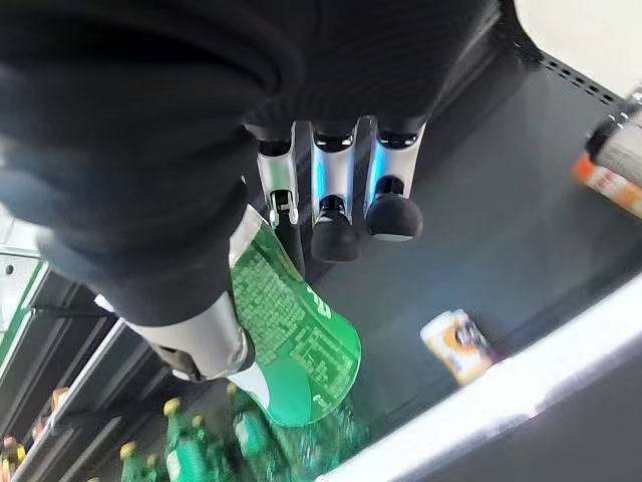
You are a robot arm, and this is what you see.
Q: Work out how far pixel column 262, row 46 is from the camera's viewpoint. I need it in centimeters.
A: 5.0 centimeters
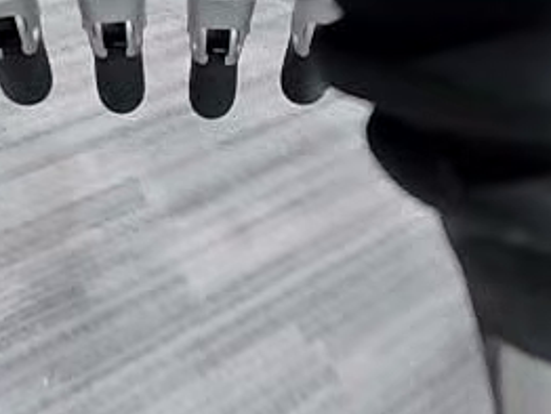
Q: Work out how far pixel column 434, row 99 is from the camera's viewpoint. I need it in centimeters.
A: 5.9 centimeters
